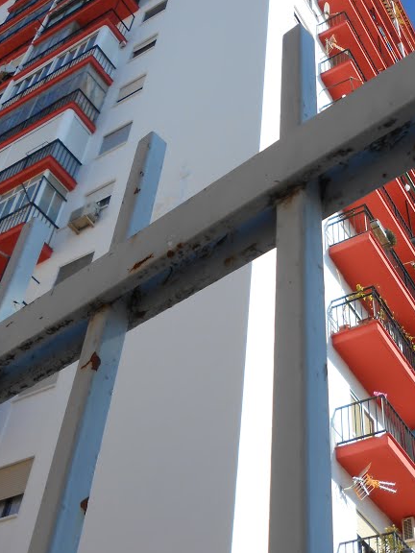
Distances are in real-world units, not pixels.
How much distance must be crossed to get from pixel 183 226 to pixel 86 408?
1.77ft

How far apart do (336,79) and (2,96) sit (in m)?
12.1

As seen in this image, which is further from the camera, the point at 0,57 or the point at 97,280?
the point at 0,57

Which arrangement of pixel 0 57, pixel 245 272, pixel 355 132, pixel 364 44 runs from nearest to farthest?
pixel 355 132
pixel 245 272
pixel 364 44
pixel 0 57

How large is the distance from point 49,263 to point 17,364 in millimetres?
16383

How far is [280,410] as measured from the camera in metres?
1.74

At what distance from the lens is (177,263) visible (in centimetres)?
225

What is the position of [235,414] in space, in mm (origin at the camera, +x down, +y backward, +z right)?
(1910, -11501, 394)

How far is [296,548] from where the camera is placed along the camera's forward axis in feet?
5.04

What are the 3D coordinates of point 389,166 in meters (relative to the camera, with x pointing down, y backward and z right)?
(-0.27, -1.99, 0.44)

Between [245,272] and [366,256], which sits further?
[366,256]

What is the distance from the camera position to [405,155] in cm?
197

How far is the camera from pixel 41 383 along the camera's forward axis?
1526cm

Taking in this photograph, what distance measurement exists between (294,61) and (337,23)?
71.7 feet

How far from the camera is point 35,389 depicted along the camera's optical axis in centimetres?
1543

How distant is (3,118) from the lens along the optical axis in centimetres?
2544

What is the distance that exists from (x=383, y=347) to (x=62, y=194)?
9.39m

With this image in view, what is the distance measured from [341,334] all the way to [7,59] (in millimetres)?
22175

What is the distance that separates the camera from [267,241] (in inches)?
85.6

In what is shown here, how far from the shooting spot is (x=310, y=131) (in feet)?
6.82

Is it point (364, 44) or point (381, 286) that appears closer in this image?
point (381, 286)

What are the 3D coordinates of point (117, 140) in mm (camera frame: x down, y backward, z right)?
(-3425, -20949, -2261)

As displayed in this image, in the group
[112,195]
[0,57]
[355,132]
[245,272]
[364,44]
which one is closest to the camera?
[355,132]
